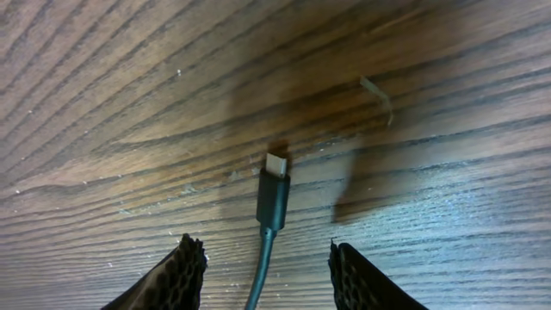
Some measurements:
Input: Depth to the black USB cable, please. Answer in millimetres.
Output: 97 millimeters, roughly.
